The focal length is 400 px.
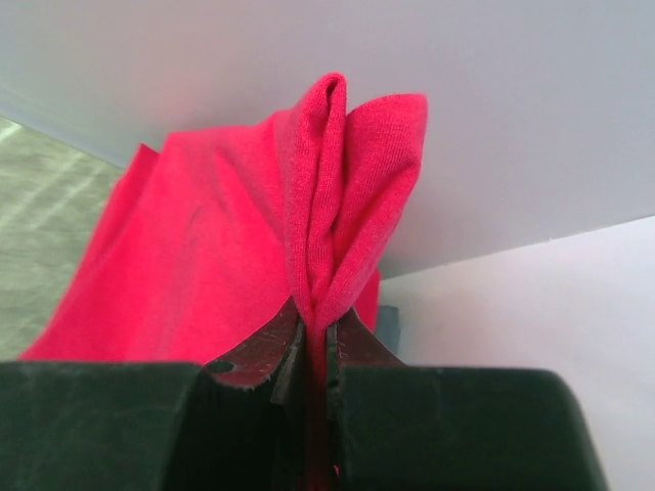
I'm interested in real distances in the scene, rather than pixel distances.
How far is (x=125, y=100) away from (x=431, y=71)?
198mm

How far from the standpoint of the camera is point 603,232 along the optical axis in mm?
262

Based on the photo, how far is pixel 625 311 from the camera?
23.3 centimetres

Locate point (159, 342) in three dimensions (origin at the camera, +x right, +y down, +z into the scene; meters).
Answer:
(-0.100, 0.056, 0.225)

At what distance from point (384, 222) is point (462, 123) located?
0.423 ft

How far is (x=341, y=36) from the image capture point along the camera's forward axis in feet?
0.588

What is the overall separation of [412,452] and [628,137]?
0.222 meters

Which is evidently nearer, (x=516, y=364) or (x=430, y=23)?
(x=430, y=23)

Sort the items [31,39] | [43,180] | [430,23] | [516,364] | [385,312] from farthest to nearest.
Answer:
[385,312], [43,180], [516,364], [31,39], [430,23]

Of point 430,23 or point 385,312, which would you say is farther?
point 385,312

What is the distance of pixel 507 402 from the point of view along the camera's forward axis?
0.032 metres

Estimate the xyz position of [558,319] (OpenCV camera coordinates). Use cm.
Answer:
(14.9, 5.1, 26.7)

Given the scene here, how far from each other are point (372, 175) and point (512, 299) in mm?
239

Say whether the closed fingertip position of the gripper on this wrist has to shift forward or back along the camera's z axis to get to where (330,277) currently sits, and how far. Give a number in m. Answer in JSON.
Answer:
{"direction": "back", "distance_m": 0.042}

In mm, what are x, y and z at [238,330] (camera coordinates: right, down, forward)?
(-50, 45, 207)

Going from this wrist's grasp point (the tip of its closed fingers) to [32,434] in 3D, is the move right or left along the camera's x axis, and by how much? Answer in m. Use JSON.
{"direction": "left", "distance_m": 0.018}

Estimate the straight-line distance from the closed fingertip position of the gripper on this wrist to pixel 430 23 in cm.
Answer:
11.8

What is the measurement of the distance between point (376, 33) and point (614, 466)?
0.822 feet

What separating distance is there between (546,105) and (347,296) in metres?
0.148

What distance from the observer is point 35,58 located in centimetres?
24.1

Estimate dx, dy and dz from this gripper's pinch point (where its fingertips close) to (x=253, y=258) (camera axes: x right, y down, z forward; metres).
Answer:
(-0.040, -0.010, 0.070)

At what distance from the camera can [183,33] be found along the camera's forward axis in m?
0.198

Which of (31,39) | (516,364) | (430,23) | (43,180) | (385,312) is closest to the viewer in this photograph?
(430,23)

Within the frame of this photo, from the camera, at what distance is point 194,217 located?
0.249 metres

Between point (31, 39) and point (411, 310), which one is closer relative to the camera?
point (31, 39)

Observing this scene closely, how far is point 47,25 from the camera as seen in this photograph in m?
0.213

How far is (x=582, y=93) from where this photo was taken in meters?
0.176
